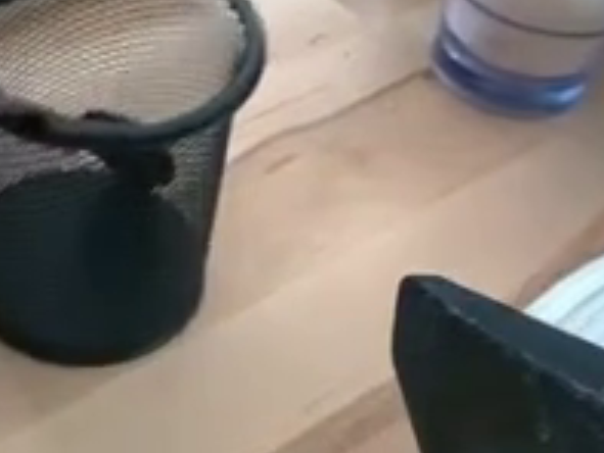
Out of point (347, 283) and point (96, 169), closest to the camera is point (96, 169).
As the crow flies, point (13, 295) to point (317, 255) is 11.1 centimeters.
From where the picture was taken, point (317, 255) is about 35.3 centimeters away.
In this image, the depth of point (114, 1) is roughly 29.6 centimeters.
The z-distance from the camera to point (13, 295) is 28.4 centimeters.
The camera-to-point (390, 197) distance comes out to 38.0 centimeters.
